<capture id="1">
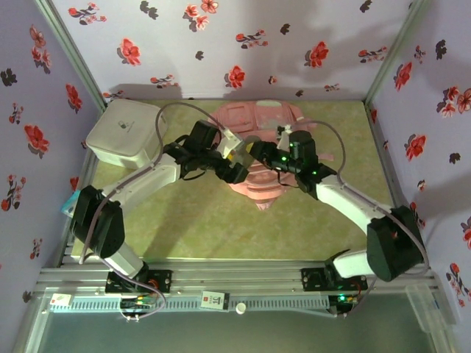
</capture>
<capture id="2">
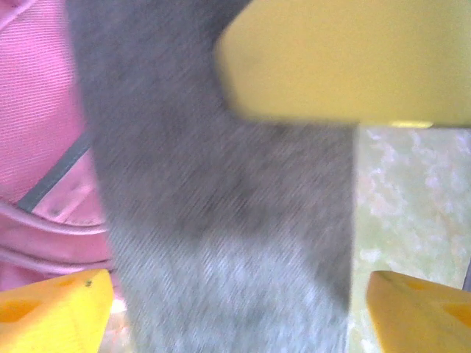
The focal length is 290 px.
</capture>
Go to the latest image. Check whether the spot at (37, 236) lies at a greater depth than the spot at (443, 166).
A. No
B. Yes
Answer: A
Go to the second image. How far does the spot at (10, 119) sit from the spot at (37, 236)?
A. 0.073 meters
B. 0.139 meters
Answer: A
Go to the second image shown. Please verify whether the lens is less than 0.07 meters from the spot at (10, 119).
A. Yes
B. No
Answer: B
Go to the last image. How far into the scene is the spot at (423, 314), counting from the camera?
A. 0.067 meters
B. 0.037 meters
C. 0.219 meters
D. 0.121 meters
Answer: A
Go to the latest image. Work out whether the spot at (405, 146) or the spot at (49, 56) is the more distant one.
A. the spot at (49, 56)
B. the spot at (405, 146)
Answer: B
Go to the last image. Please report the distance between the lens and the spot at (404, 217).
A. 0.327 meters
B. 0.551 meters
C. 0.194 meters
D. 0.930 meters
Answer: A
